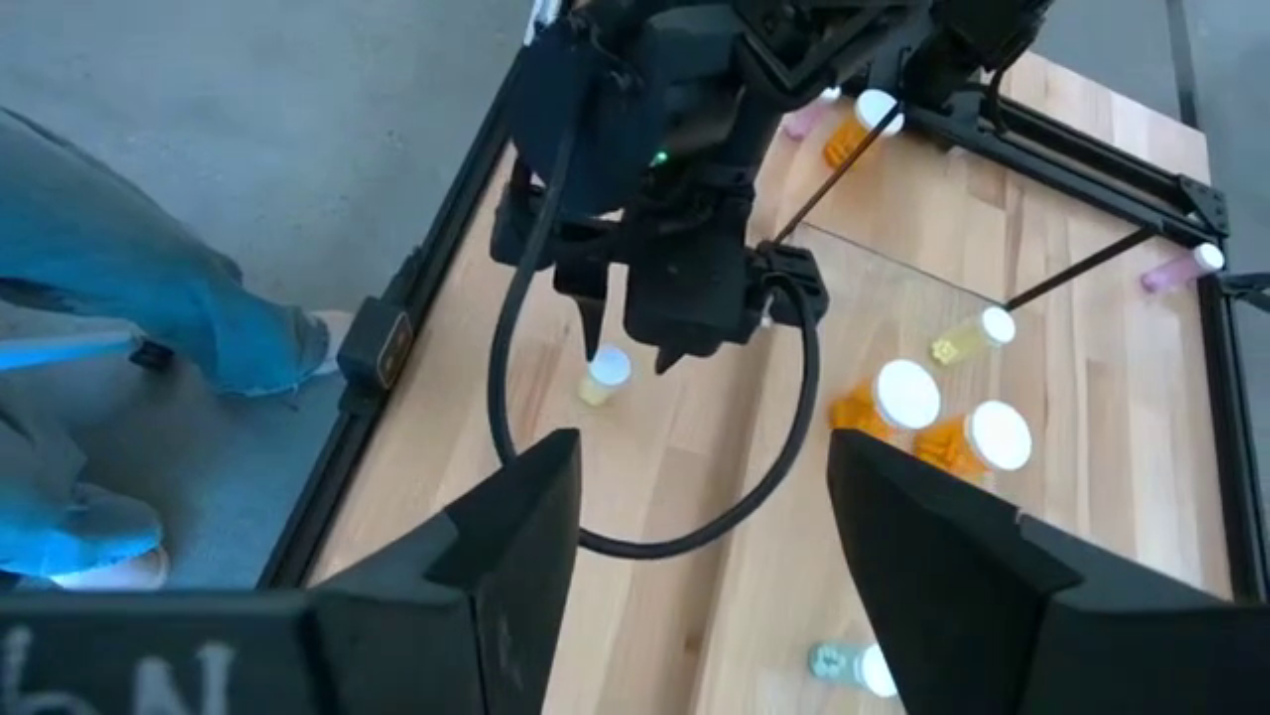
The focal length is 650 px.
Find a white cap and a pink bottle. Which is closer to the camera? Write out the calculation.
White cap: at (905, 390), depth ≈ 40.6 cm
Pink bottle: at (1201, 261), depth ≈ 61.2 cm
Comparison: 40.6 < 61.2
Answer: white cap
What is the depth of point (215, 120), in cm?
132.2
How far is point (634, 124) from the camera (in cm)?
22.3
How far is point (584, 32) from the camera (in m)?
0.218
